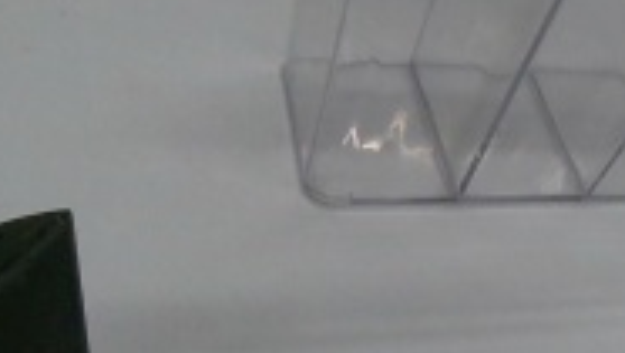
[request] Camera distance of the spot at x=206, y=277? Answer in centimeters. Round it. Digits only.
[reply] 18
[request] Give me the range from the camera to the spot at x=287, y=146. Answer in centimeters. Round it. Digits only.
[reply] 21
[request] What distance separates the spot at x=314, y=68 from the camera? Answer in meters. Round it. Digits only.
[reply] 0.21
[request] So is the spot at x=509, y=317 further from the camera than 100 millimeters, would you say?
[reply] Yes.
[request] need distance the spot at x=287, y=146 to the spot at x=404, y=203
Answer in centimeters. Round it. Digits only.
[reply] 4
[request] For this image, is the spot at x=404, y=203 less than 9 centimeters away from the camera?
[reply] No.
